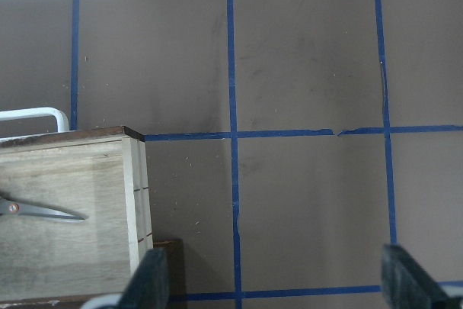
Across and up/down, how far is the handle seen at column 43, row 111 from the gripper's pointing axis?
left by 23.6 cm and up by 5.1 cm
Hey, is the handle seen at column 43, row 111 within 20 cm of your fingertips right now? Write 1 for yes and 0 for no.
0
